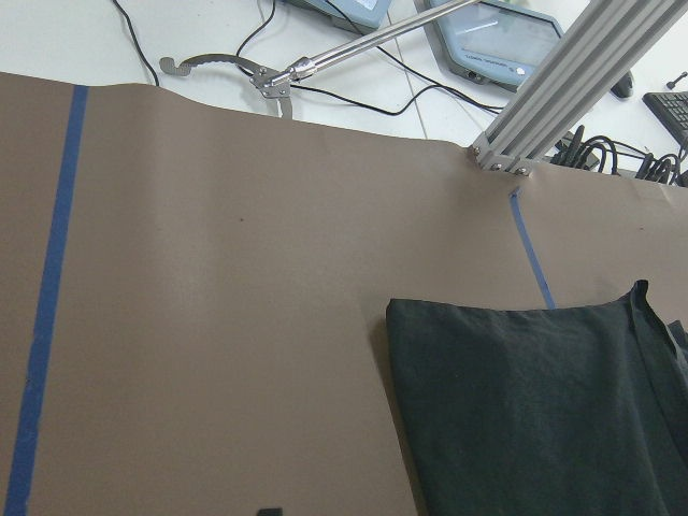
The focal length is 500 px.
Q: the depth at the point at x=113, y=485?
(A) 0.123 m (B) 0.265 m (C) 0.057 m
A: B
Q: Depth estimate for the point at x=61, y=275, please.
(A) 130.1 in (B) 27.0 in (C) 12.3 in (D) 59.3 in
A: C
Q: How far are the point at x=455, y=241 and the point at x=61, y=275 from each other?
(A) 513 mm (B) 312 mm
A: B
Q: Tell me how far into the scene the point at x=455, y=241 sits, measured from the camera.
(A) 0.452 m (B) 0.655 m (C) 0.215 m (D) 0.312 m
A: A
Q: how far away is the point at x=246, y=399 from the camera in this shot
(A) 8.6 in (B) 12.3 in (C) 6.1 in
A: B
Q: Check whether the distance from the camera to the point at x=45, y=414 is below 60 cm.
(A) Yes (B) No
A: A
